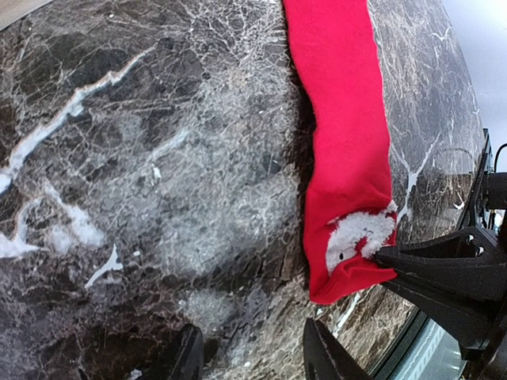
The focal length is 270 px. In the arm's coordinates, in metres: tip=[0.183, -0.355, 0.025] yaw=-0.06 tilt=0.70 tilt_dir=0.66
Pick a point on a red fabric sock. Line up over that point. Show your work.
Red fabric sock: at (351, 209)
Going straight down, the gripper lands at: (231, 317)
Error right in the picture: about 0.068 m
Error up in the picture: about 0.043 m
Picture right, in the arm's axes = (cos(yaw), sin(yaw)) = (cos(-0.06), sin(-0.06)) = (0.998, -0.060)
Picture up, in the arm's axes = (-sin(yaw), cos(yaw)) = (0.060, 0.998)
Move = error right * picture right + error up * picture up = 0.068 * (0.998, -0.060) + 0.043 * (0.060, 0.998) = (0.070, 0.039) m
Goal = tip + move = (0.183, -0.355) + (0.070, 0.039) = (0.253, -0.316) m
Length of the move = sqrt(0.070^2 + 0.039^2) = 0.080 m
Already lined up (within 0.02 m)? 0.080 >= 0.02, so no
